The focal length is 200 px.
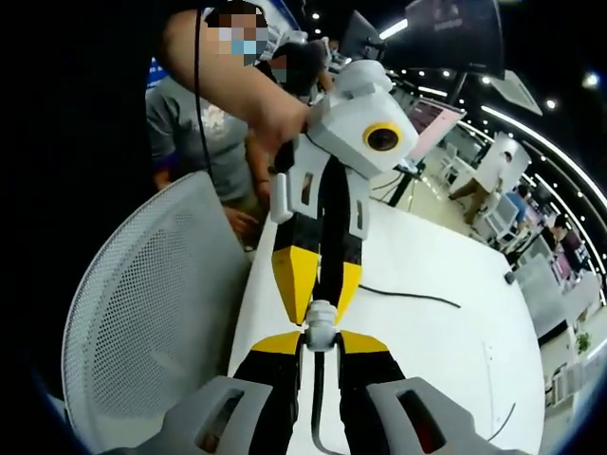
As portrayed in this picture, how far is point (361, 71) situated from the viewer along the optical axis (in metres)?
0.102

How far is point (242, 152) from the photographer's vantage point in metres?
0.642

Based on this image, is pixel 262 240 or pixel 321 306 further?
pixel 262 240

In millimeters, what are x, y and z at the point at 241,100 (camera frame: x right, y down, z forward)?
(-79, -152, 179)

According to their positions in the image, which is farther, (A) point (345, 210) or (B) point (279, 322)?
(B) point (279, 322)

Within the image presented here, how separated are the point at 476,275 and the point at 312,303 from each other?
693 mm

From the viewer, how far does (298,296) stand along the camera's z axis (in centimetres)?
11.5

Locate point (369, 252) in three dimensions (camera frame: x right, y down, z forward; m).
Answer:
(0.128, 0.039, 0.434)

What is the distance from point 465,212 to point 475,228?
1.461ft

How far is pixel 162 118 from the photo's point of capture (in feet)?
1.149

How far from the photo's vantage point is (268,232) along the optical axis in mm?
393

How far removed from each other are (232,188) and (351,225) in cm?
62.2

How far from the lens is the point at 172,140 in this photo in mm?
415

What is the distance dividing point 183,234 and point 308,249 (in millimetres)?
185

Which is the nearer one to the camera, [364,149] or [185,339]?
[364,149]

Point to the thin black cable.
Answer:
(317, 402)

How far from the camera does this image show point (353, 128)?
4.75 inches

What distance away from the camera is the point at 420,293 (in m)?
0.391
